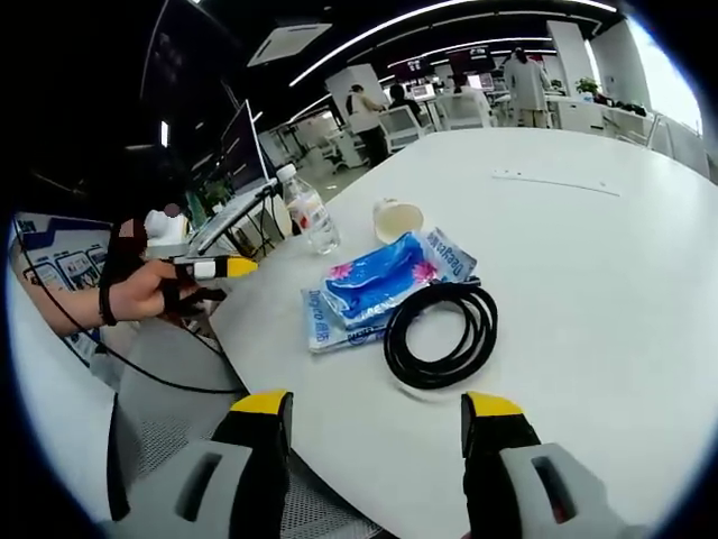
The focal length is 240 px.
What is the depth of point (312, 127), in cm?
411.0
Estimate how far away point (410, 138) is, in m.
2.314
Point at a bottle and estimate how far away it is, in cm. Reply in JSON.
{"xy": [307, 210], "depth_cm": 37.4}
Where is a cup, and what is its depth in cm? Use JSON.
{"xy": [397, 218], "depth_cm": 35.0}
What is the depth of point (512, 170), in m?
0.421
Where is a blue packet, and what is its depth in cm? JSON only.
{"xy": [362, 289], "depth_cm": 28.3}
